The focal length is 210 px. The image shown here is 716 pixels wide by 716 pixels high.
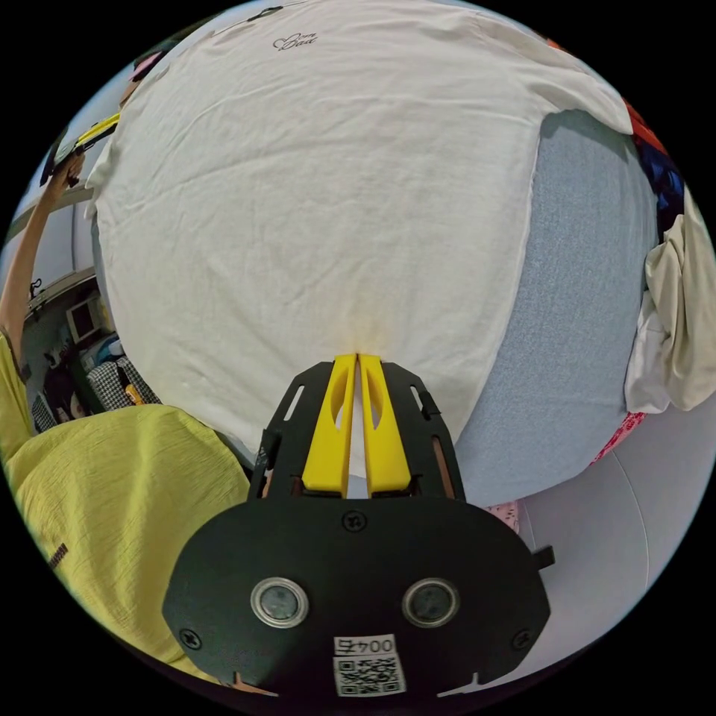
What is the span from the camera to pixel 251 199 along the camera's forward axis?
0.440 ft

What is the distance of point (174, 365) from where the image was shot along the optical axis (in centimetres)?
25.3

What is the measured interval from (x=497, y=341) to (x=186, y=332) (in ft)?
1.156

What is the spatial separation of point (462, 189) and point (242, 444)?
44.1cm

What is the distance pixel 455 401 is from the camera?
197 mm

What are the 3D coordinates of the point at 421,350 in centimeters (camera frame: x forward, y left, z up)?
(17.5, -5.3, 1.2)

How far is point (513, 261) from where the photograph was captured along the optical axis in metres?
0.125

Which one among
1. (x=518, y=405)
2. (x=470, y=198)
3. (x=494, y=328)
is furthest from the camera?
(x=518, y=405)

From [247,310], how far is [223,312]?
0.035m

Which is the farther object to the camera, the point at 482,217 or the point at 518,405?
the point at 518,405

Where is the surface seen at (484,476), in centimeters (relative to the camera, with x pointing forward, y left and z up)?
(25.8, -19.0, -17.2)

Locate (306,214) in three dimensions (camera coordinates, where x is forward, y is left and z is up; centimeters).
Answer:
(13.7, 4.2, 11.8)

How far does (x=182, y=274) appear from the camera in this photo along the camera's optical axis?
0.584ft

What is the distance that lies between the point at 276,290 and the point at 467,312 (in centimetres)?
16.5

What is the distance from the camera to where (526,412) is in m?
0.192

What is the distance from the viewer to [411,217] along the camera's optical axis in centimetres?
12.7

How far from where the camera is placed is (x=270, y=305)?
0.588 feet

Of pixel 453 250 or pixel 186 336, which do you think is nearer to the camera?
pixel 453 250

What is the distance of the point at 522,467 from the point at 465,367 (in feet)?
0.754

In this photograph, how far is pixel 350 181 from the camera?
12.0 cm

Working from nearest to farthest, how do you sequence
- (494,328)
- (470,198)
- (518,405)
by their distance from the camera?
(470,198)
(494,328)
(518,405)

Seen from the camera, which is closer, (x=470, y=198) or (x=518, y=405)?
(x=470, y=198)

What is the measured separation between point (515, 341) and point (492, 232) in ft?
0.316
